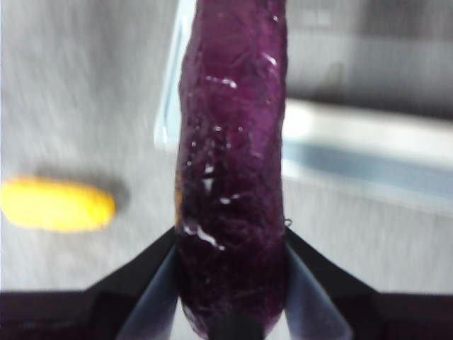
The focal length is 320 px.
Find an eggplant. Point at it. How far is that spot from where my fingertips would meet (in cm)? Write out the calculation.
Where the fingertips would meet: pixel (231, 230), depth: about 13.4 cm
Eggplant: pixel (230, 227), depth: about 9.2 cm
Forward = object depth - fingertip depth = 9.2 - 13.4 = -4.2 cm
Right of the fingertips: about 0.0 cm
Down from the fingertips: about -0.9 cm
Straight-line distance = sqrt(forward^2 + right^2 + down^2) = sqrt((-4.2)^2 + 0.0^2 + (-0.9)^2) = 4.3 cm
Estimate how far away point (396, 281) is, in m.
0.22
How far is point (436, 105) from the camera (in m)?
0.21
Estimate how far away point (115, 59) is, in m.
0.31
